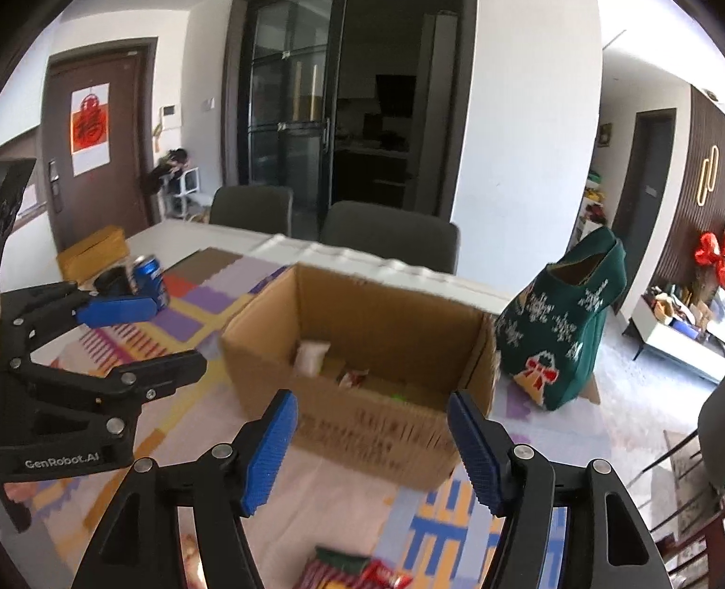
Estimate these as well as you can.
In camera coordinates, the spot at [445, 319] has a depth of 30 centimetres.
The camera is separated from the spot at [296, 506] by 23 centimetres.
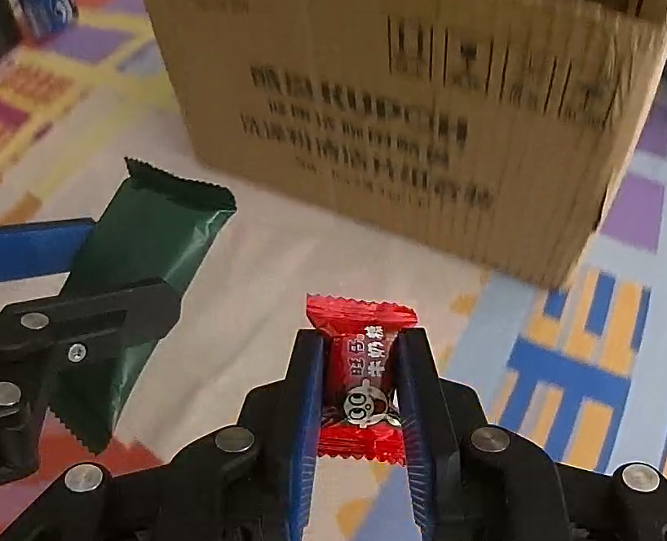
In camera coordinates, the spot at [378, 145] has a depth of 21 centimetres.
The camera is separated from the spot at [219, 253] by 27 centimetres.
